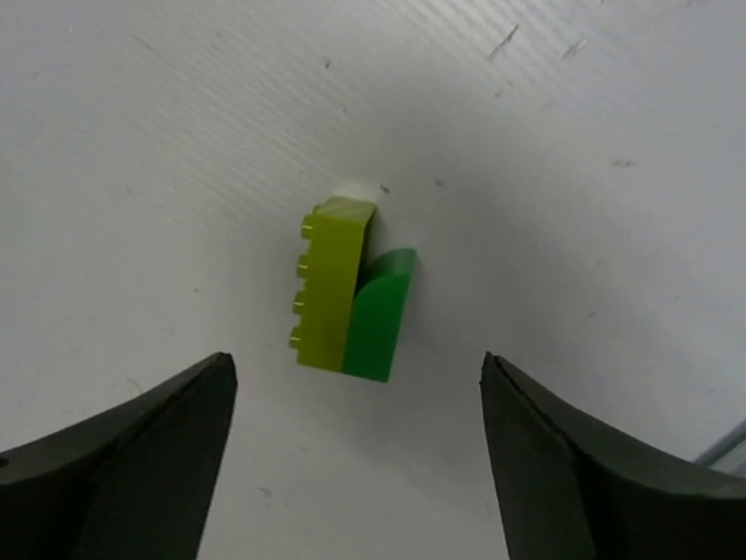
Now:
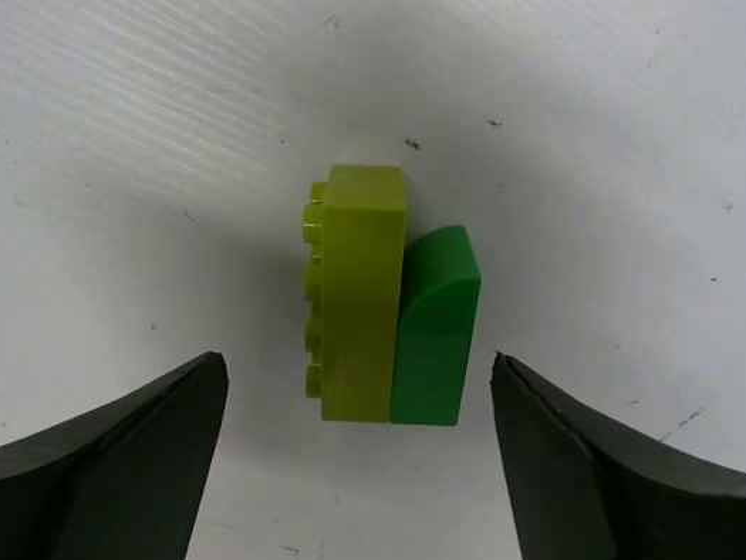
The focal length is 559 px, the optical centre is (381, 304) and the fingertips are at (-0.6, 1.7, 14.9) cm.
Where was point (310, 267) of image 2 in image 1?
[302, 257]
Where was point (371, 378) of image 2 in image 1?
[332, 339]
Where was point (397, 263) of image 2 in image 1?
[355, 262]
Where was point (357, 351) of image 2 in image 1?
[324, 316]
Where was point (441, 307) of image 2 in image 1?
[381, 293]
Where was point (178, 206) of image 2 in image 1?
[228, 208]
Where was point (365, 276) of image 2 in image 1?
[334, 268]
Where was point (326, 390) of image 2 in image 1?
[302, 344]
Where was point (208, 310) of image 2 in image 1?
[234, 281]
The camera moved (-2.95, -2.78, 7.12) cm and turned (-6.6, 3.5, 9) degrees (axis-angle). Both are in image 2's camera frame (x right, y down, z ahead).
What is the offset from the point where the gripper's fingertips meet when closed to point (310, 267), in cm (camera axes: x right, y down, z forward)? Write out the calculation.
Same point in image 1: (302, 257)
Lens distortion: small
Without the rotation = (302, 257) rotated by (6.6, -3.5, -9) degrees = (254, 207)
Shift in y = 207 - 267 = -60 px
Pixels from centre = 207 - 304 = -97 px
Depth = (focal length * move down - pixels from centre * move ahead) / shift = (559 * (-2.78) - (-97) * 7.12) / (-60) = (-1554.02 - (-690.64)) / (-60) = -863.38 / (-60) = 14.4 cm
Right of the camera = (x - centre x) * depth / focal length = (310 - 381) * 14.4 / 559 = -1.8 cm
Down from the camera = (y - centre y) * depth / focal length = (267 - 304) * 14.4 / 559 = -1.0 cm
From the fingertips = (right, down, depth) - fingertips = (-1.8, -1.0, 14.4) - (-0.6, 1.7, 14.9) = (-1.2, -2.7, -0.5) cm
If I closed now, would that point be between the fingertips? no
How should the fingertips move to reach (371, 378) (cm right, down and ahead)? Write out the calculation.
Same point in image 1: (332, 339)
Lens distortion: small
Without the rotation = (332, 339) rotated by (6.6, -3.5, -9) degrees = (299, 285)
Shift in y = 285 - 378 = -93 px
Pixels from centre = 285 - 304 = -19 px
Depth = (focal length * move down - pixels from centre * move ahead) / shift = (559 * (-2.78) - (-19) * 7.12) / (-93) = (-1554.02 - (-135.28)) / (-93) = -1418.74 / (-93) = 15.3 cm
Right of the camera = (x - centre x) * depth / focal length = (371 - 381) * 15.3 / 559 = -0.3 cm
Down from the camera = (y - centre y) * depth / focal length = (378 - 304) * 15.3 / 559 = 2.0 cm
From the fingertips = (right, down, depth) - fingertips = (-0.3, 2.0, 15.3) - (-0.6, 1.7, 14.9) = (0.3, 0.3, 0.4) cm
If I closed now, would that point be between the fingertips? yes
